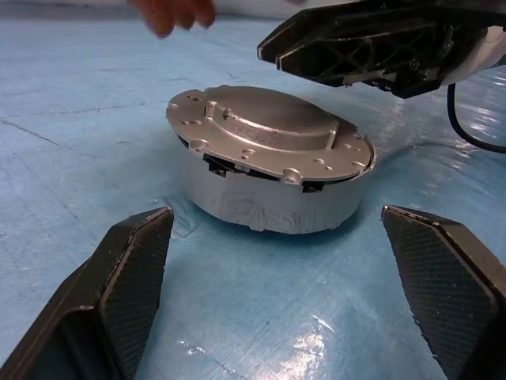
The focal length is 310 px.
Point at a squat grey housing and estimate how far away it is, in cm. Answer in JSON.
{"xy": [271, 162], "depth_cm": 11.2}
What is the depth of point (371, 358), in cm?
9.5
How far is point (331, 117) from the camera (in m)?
0.143
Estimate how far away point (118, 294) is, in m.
0.063
